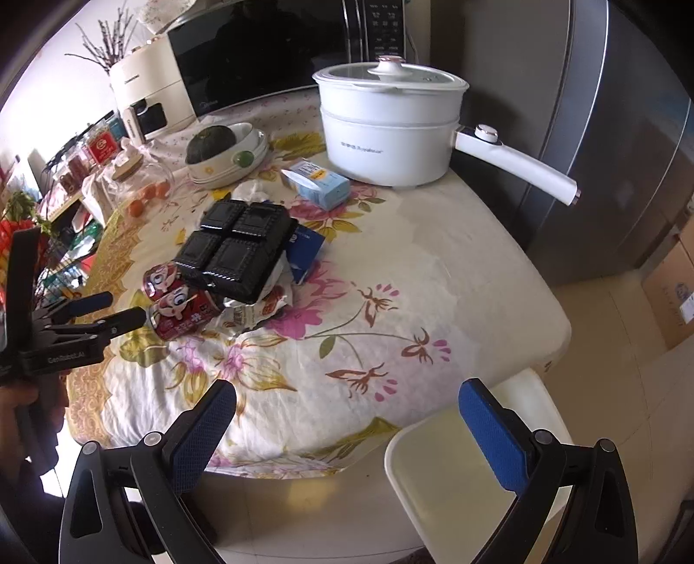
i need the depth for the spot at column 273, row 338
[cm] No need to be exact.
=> 27 centimeters
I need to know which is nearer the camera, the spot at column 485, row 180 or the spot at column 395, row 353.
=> the spot at column 395, row 353
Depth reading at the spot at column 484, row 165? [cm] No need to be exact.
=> 49 centimeters
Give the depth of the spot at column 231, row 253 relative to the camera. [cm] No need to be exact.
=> 24 centimeters
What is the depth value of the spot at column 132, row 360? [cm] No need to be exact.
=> 27 centimeters
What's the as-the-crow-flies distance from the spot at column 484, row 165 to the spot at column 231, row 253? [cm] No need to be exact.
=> 56 centimeters
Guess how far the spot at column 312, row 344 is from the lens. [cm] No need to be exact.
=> 27 centimeters
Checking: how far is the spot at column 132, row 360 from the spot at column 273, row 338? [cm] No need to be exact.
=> 22 centimeters
